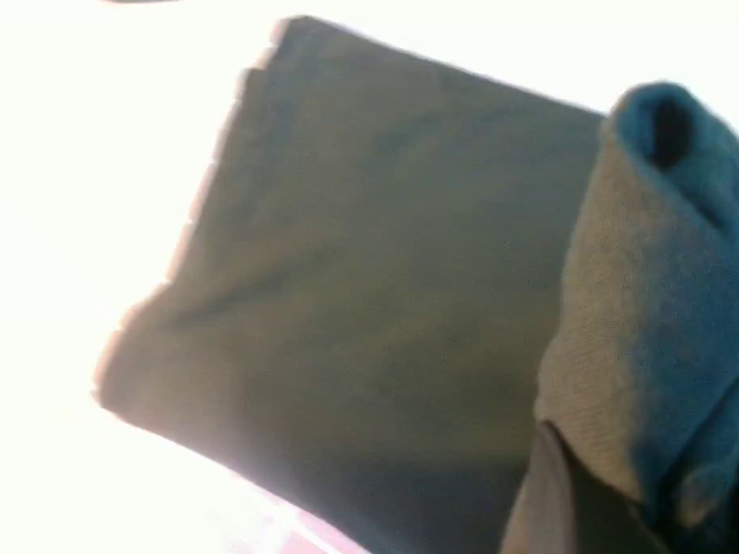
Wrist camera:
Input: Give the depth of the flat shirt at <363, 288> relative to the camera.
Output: 38.5 cm
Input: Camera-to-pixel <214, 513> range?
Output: 39.4 cm
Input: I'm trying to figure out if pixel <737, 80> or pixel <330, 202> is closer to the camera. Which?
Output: Pixel <737, 80>
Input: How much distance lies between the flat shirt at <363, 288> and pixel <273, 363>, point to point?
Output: 6.9 cm
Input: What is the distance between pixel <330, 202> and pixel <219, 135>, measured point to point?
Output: 9.6 cm
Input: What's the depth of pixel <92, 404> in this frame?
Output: 44.1 cm
